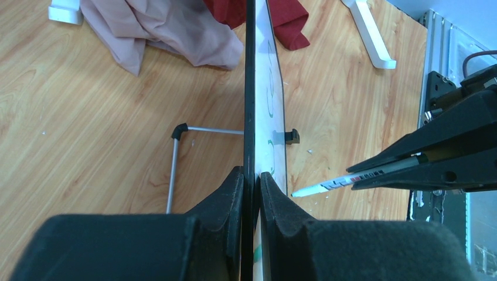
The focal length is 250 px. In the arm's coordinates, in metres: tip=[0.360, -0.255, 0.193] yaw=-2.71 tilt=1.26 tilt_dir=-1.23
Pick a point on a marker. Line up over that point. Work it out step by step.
Marker: at (347, 180)
Going straight down, the gripper lands at: (211, 209)
Gap right in the image ≈ 0.110 m
Gap up in the image ≈ 0.019 m
Image right, in the arm's axes = (cos(yaw), sin(yaw)) = (cos(-2.71), sin(-2.71)) = (-0.908, -0.418)
Image up, in the arm's axes = (-sin(yaw), cos(yaw)) = (0.418, -0.908)
Move = gap right × image right + gap up × image up = 0.110 × (-0.908, -0.418) + 0.019 × (0.418, -0.908) = (-0.092, -0.063) m
Goal = tip + move = (0.360, -0.255) + (-0.092, -0.063) = (0.268, -0.318) m
Length of the move = √((-0.092)² + (-0.063)²) = 0.112 m
Lined up before the move (within 0.02 m)? 0.112 ≥ 0.02, so no
